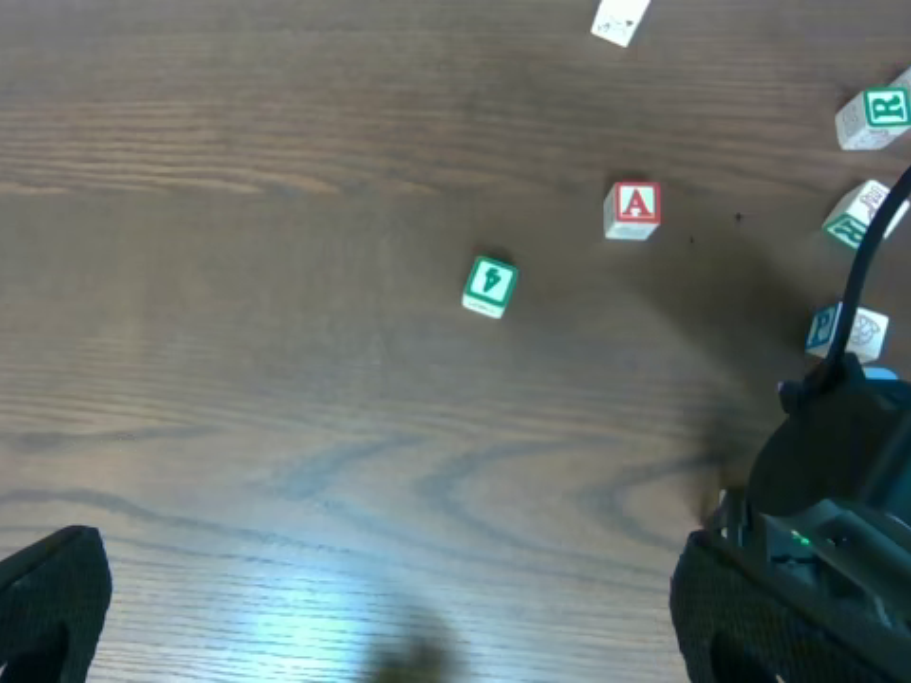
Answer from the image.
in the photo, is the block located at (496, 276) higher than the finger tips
Yes.
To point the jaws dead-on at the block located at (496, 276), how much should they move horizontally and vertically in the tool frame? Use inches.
It's 3.0 in to the right and 2.8 in down.
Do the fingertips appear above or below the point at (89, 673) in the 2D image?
In the 2D image, the fingertips are above the point at (89, 673).
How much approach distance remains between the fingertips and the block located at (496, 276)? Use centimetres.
The block located at (496, 276): 32.0 cm.
